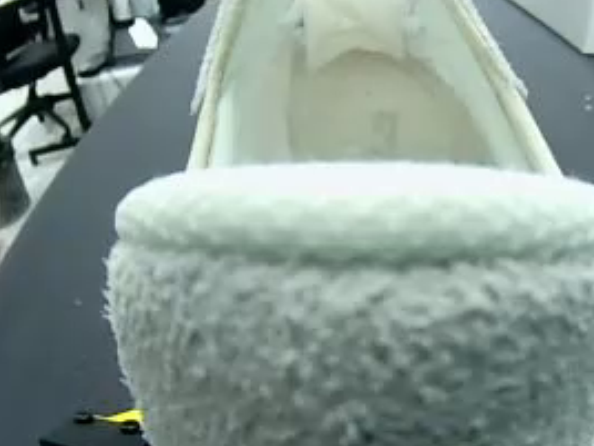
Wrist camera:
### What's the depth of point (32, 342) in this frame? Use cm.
The camera is 17.1 centimeters from point (32, 342).

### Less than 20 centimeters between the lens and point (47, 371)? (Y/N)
Y.

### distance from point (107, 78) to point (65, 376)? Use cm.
Close to 186.6 centimeters.

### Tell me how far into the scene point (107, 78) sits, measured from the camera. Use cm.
That's 176.2 centimeters.

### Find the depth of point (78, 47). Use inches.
Around 79.4 inches.

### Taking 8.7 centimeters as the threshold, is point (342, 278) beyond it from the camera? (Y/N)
N.

